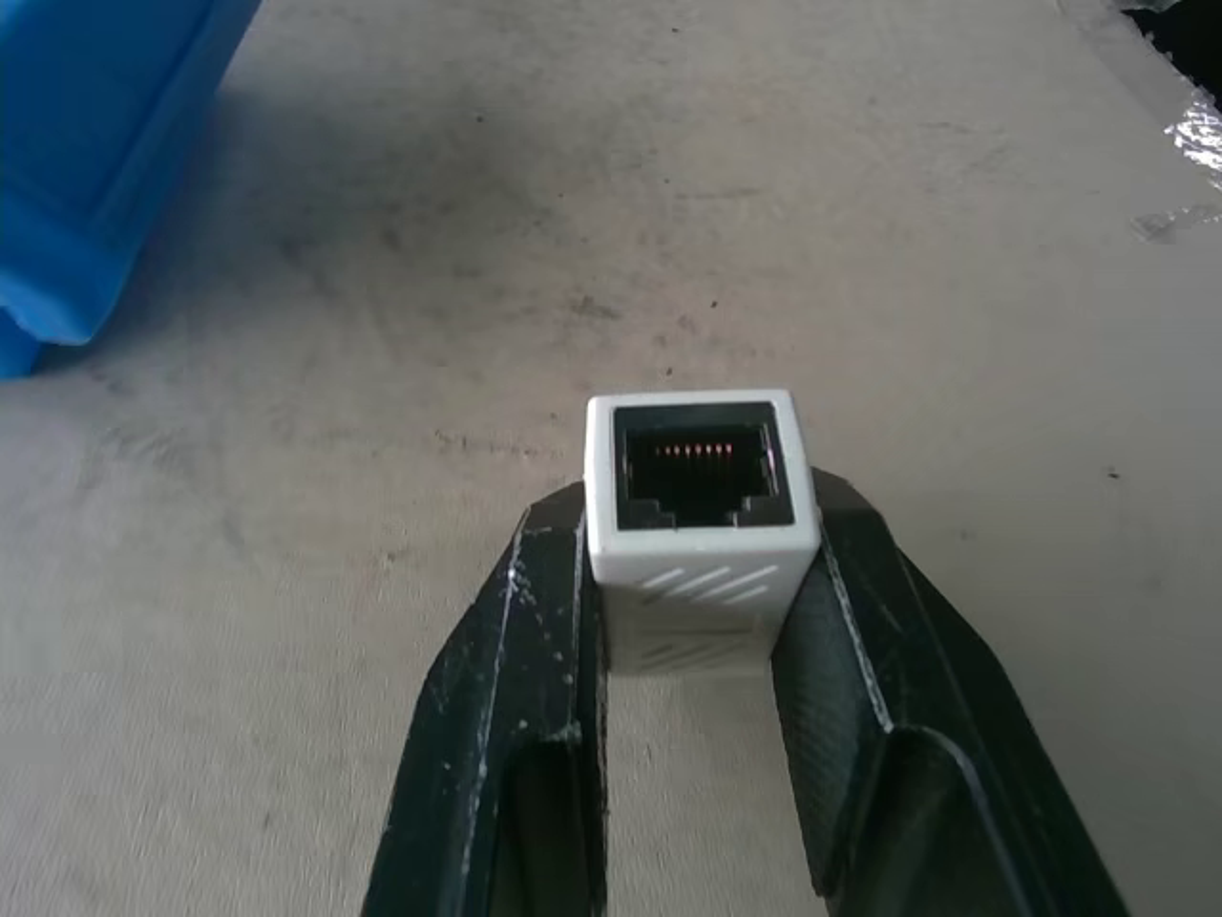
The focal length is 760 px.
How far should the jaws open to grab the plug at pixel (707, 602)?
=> The real width of the plug at pixel (707, 602) is roughly 2.2 centimetres.
